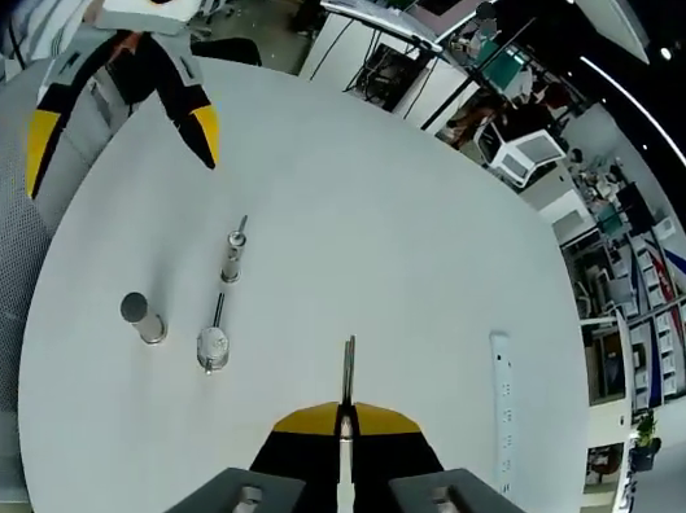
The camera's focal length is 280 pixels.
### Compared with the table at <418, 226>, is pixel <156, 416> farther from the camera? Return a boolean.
False

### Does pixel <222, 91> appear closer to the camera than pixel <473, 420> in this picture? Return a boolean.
False

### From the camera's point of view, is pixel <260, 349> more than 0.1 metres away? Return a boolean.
True

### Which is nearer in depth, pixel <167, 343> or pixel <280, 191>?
pixel <167, 343>

